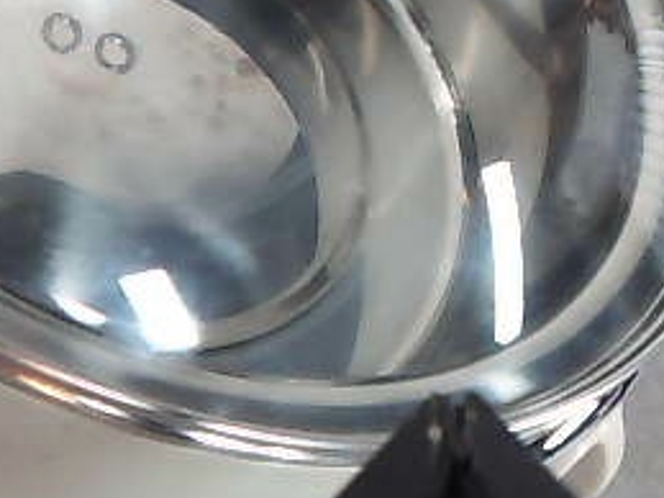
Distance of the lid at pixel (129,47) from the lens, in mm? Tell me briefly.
Approximately 319 millimetres.

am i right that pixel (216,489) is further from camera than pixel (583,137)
No

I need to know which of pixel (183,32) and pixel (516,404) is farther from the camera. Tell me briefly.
Farther: pixel (183,32)

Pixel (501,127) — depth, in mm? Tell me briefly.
321 millimetres.

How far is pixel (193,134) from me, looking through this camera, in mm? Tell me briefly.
Roughly 318 millimetres from the viewpoint.

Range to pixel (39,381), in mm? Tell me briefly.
Roughly 173 millimetres.

